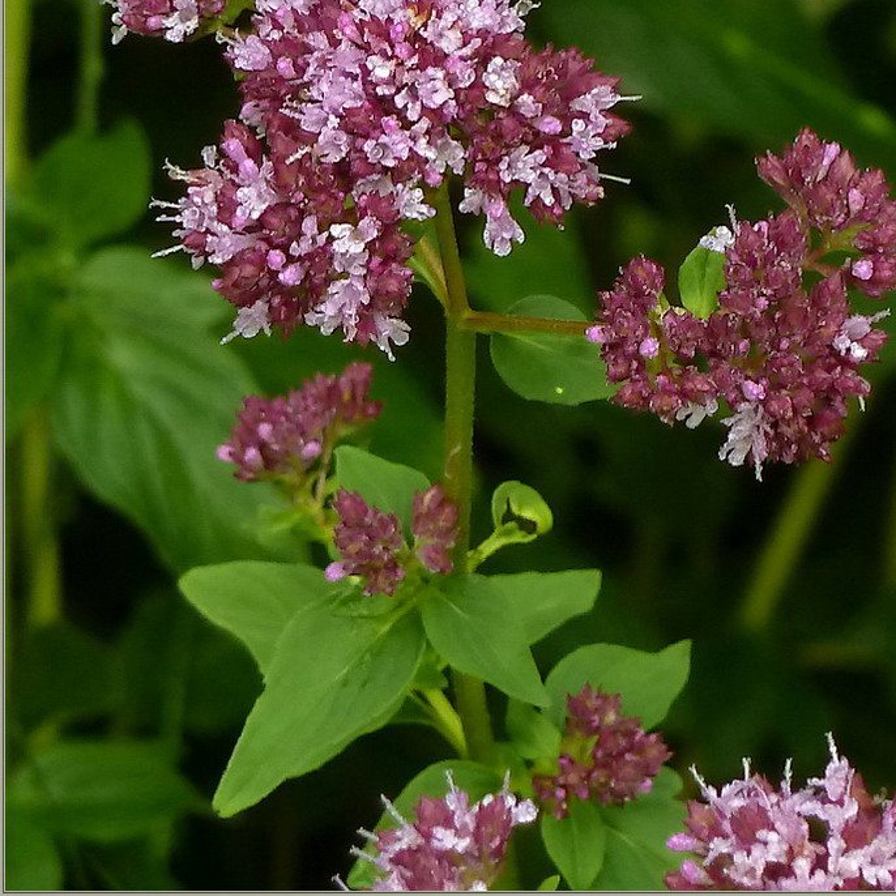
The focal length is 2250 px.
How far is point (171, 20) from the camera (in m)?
0.192
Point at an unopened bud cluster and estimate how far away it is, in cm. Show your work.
Location: (769, 312)
Endpoints: (668, 422), (887, 184)
Size in pixels = sqrt((887 - 668)^2 + (422 - 184)^2) = 323 px
True size: about 2.7 cm
Depth = focal length * true size / size in pixels = 2250 * 2.7 / 323 = 18.8 cm
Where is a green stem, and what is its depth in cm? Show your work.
Location: (461, 461)
Endpoints: (446, 187), (477, 759)
Size in pixels = sqrt((477 - 446)^2 + (759 - 187)^2) = 573 px
True size: about 5.0 cm
Depth = focal length * true size / size in pixels = 2250 * 5.0 / 573 = 19.6 cm
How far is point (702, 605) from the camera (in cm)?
33.2
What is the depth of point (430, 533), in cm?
19.4
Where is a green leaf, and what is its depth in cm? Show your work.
Location: (156, 413)
Endpoints: (98, 254), (210, 562)
Size in pixels = sqrt((210 - 98)^2 + (562 - 254)^2) = 328 px
True size: about 3.9 cm
Depth = focal length * true size / size in pixels = 2250 * 3.9 / 328 = 26.8 cm
